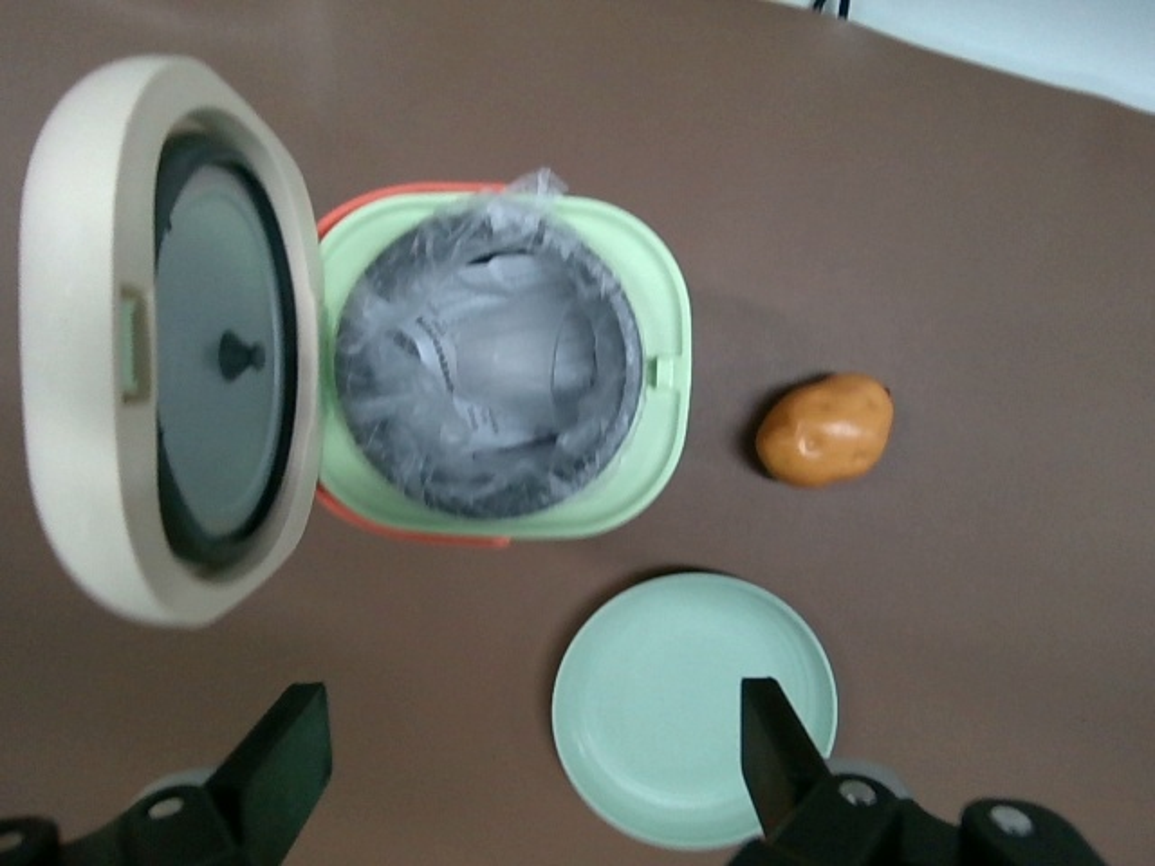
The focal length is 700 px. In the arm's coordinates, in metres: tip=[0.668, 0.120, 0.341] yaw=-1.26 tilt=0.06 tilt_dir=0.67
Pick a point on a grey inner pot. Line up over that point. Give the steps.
Grey inner pot: pixel (488, 377)
Where the gripper would land: (575, 518)
Offset right in the picture ≈ -0.038 m
Offset up in the picture ≈ 0.068 m
Picture right, in the arm's axes = (cos(yaw), sin(yaw)) = (cos(-1.26), sin(-1.26)) = (0.306, -0.952)
Picture up, in the arm's axes = (-sin(yaw), cos(yaw)) = (0.952, 0.306)
Move = offset right * picture right + offset up * picture up = -0.038 * (0.306, -0.952) + 0.068 * (0.952, 0.306) = (0.053, 0.057) m
New position = tip + move = (0.668, 0.120) + (0.053, 0.057) = (0.721, 0.177) m
Distance to move = sqrt(0.053^2 + 0.057^2) = 0.078 m
Lined up before moving (within 0.02 m)? 0.078 >= 0.02, so no
